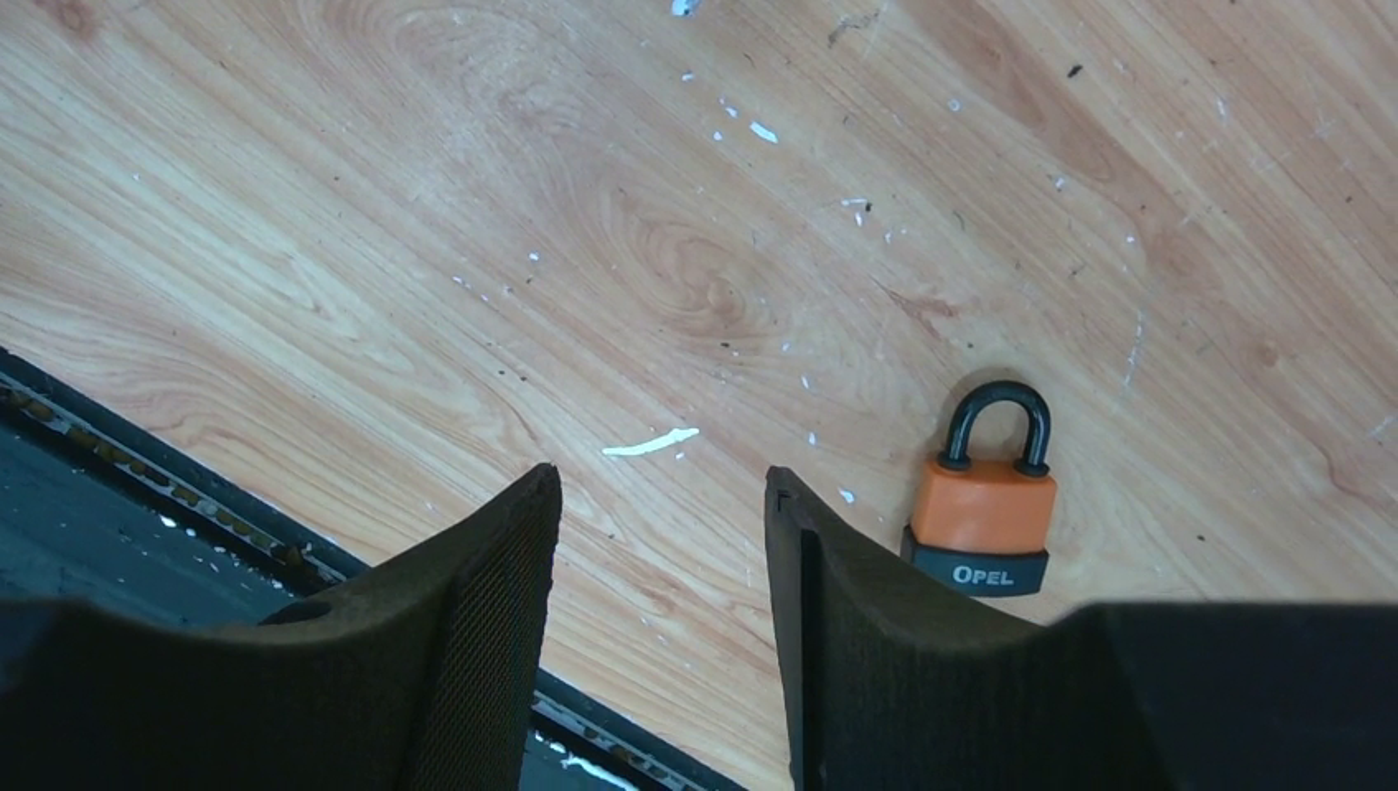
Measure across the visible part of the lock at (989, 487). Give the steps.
Actual size ≈ 4.3 cm
Edges: (924, 468), (1052, 506)
Apparent size = √((1052 - 924)² + (506 - 468)²) = 134 px
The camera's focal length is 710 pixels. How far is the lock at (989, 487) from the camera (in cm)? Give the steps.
Depth = focal length · actual size / apparent size = 710 · 4.3 / 134 = 22.8 cm
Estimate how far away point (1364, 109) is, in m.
0.20
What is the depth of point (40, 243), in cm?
22.4
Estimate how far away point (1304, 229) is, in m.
0.21
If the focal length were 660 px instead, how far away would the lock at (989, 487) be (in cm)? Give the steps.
Depth = focal length · actual size / apparent size = 660 · 4.3 / 134 = 21.2 cm
